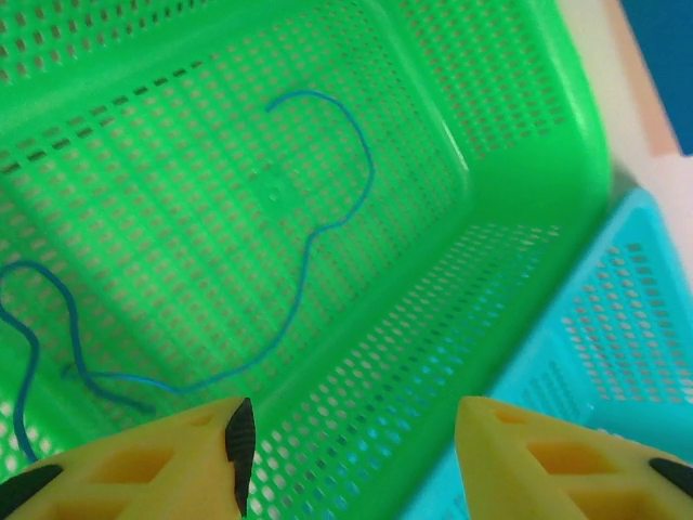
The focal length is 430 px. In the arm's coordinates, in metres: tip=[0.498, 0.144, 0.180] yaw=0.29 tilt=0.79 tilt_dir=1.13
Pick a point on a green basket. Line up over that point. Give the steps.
Green basket: at (508, 141)
Going straight down, the gripper lands at: (189, 355)
Offset right in the image ≈ 0.209 m
Offset up in the image ≈ 0.141 m
Image right, in the arm's axes = (cos(yaw), sin(yaw)) = (cos(0.29), sin(0.29)) = (0.958, 0.286)
Image up, in the arm's axes = (-sin(yaw), cos(yaw)) = (-0.286, 0.958)
Move = offset right · image right + offset up · image up = 0.209 · (0.958, 0.286) + 0.141 · (-0.286, 0.958) = (0.160, 0.195) m
Goal = tip + move = (0.498, 0.144) + (0.160, 0.195) = (0.658, 0.339) m
Length of the move = √(0.160² + 0.195²) = 0.252 m
Lined up already (within 0.02 m)? 0.252 ≥ 0.02, so no
